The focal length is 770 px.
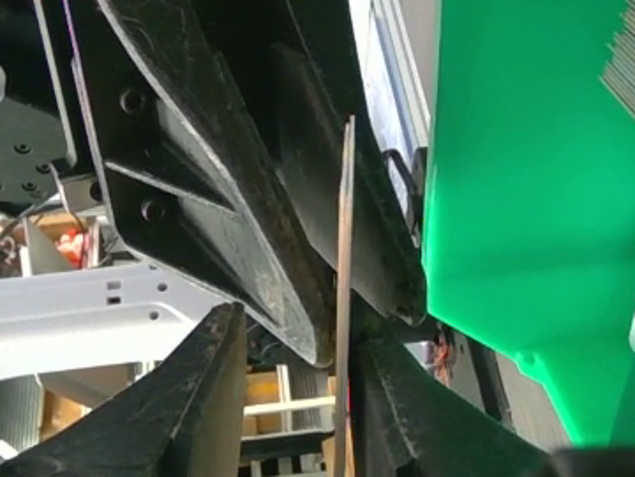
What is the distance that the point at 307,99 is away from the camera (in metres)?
0.17

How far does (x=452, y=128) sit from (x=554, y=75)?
27 mm

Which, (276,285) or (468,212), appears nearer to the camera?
(276,285)

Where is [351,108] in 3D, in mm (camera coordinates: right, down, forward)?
(7, -28, 165)

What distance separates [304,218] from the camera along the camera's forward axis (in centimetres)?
18.0

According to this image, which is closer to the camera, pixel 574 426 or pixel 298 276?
pixel 298 276

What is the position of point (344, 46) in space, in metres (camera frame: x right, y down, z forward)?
(0.006, -0.043, 0.169)

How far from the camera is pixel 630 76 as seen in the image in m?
0.16

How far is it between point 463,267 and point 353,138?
0.07m

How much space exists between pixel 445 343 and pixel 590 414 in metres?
0.28

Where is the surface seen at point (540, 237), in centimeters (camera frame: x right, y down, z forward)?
(6.2, 0.0, 21.2)

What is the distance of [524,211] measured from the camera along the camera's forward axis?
0.21 metres

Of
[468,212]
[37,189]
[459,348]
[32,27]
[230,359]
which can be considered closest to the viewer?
[230,359]

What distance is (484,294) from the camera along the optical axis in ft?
0.73

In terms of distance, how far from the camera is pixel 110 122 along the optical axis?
0.590 feet

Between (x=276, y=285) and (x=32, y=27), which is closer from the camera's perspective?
(x=276, y=285)

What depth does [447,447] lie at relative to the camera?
79mm

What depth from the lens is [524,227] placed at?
0.21m

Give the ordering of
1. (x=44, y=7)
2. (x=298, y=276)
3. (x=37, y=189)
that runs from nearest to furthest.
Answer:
1. (x=298, y=276)
2. (x=44, y=7)
3. (x=37, y=189)

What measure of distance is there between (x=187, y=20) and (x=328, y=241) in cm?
5.6

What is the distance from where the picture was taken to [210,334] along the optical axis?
0.401ft

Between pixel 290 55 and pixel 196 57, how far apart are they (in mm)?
23

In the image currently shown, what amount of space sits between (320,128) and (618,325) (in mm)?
126
